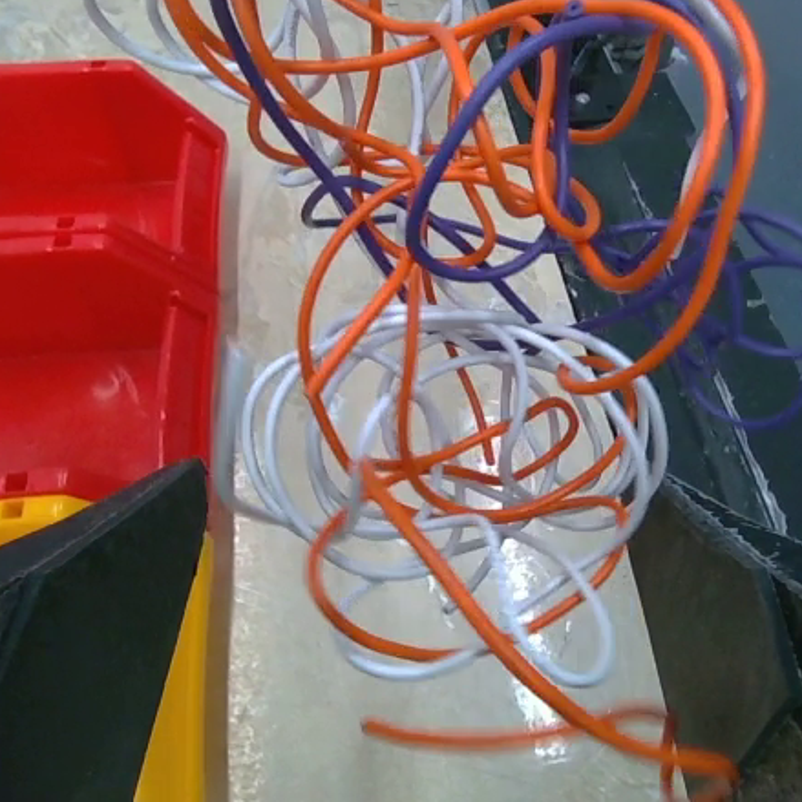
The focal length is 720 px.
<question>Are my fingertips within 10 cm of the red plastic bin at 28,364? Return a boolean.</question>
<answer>False</answer>
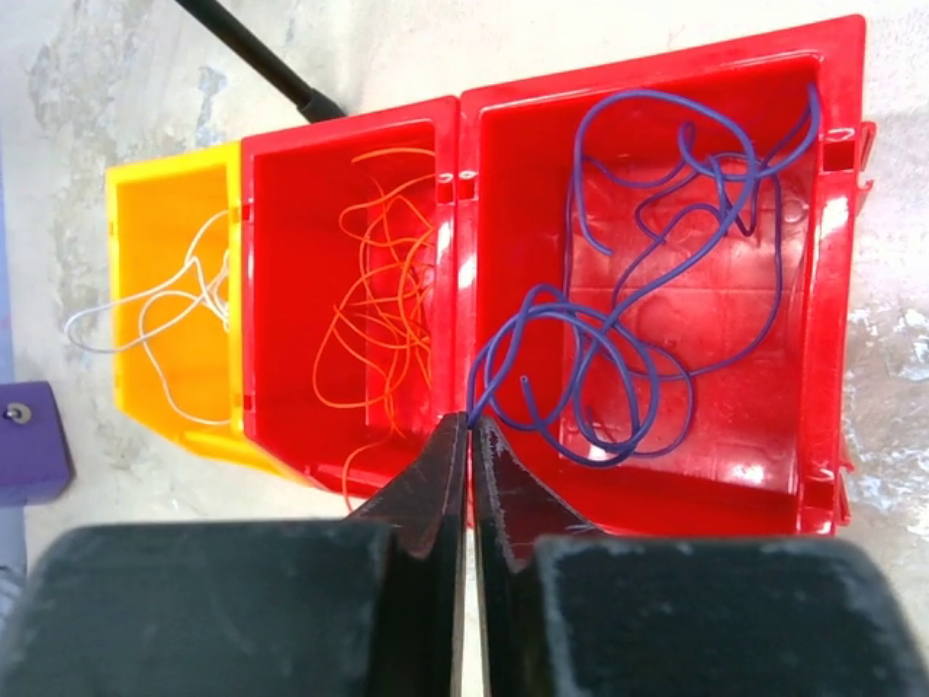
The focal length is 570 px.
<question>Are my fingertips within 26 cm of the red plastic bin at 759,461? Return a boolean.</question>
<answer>True</answer>
